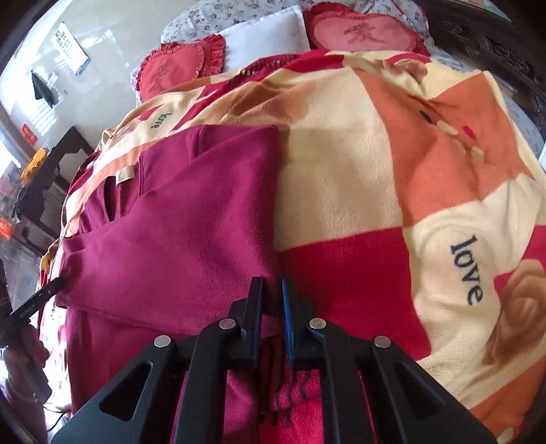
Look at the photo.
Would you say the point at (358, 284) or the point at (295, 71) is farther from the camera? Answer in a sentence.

That's the point at (295, 71).

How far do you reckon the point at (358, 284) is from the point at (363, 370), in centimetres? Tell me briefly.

Roughly 7.0 cm.

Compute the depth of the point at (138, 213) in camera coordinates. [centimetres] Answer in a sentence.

The point at (138, 213) sits about 16.5 cm away.

